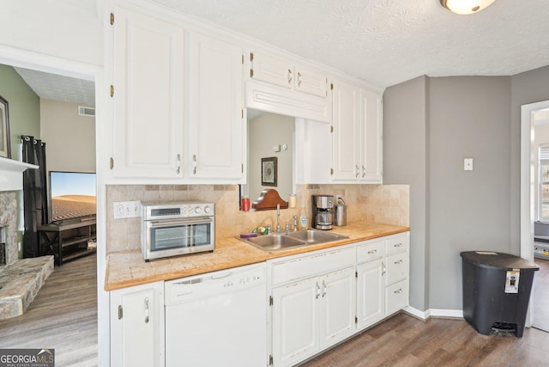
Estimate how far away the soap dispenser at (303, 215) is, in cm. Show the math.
Edge pixels: (303, 201), (303, 230)
Physical span ≈ 28.7 cm
Span in pixels = 230 − 201 = 29 px
Focal length ≈ 260 px
Distance from the camera = focal length × physical span / span in pixels = 260 × 28.7 / 29 = 257.3 cm
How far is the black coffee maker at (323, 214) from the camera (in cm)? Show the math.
Edge pixels: (323, 194), (323, 229)
Physical span ≈ 35.3 cm
Span in pixels = 229 − 194 = 35 px
Distance from the camera = focal length × physical span / span in pixels = 260 × 35.3 / 35 = 262.2 cm
